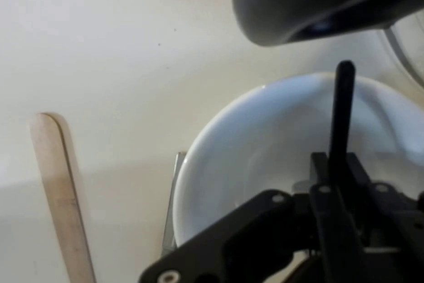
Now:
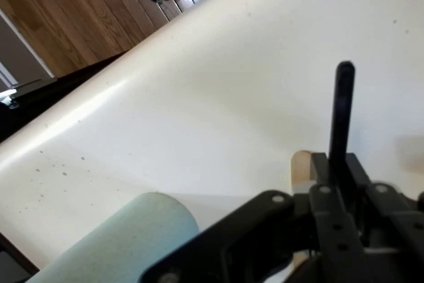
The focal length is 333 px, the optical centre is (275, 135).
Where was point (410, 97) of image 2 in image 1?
[128, 32]
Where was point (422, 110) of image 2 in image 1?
[144, 44]
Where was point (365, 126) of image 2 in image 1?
[96, 71]
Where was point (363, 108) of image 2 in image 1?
[88, 51]
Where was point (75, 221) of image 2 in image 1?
out of view
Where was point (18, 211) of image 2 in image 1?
out of view
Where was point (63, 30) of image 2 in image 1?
out of view
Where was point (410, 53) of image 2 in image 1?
out of view
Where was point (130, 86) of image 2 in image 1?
out of view
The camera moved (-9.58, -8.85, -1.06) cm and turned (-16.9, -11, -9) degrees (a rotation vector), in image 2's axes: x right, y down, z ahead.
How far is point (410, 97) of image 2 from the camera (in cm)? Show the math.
Same point in image 1: (128, 32)
Lens distortion: small
With the camera's turn undone = (128, 32) rotated by (16.9, 11, 9) degrees = (210, -99)
Shift in x = 210 - 410 = -200 px
Pixels from centre = 210 - 275 = -65 px
Depth = (focal length · move right - pixels from centre · move ahead) / shift = (333 · (-9.58) - (-65) · (-1.06)) / (-200) = (-3190.14 - 68.9) / (-200) = -3259.04 / (-200) = 16.3 cm
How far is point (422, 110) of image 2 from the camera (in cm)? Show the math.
Same point in image 1: (144, 44)
Lens distortion: small
With the camera's turn undone = (144, 44) rotated by (16.9, 11, 9) degrees = (225, -83)
Shift in x = 225 - 422 = -197 px
Pixels from centre = 225 - 275 = -50 px
Depth = (focal length · move right - pixels from centre · move ahead) / shift = (333 · (-9.58) - (-50) · (-1.06)) / (-197) = (-3190.14 - 53) / (-197) = -3243.14 / (-197) = 16.5 cm
